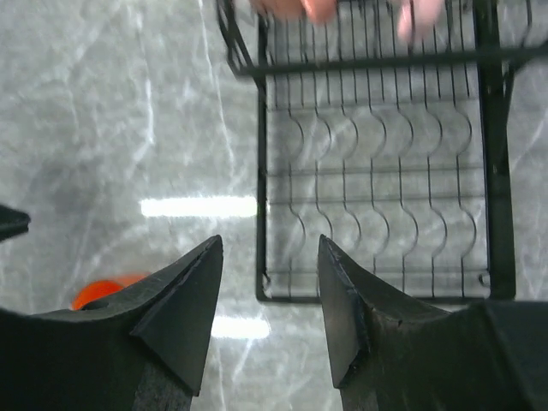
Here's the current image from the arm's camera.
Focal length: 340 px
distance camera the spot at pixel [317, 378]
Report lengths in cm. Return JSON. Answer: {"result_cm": 44.0}
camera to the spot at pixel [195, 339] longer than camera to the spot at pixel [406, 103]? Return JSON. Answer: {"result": false}
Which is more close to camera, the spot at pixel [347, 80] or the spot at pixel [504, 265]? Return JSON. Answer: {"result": "spot at pixel [504, 265]"}
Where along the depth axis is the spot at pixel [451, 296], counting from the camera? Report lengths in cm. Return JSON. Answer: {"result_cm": 42.5}
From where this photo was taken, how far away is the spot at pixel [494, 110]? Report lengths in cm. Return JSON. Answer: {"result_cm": 38.5}
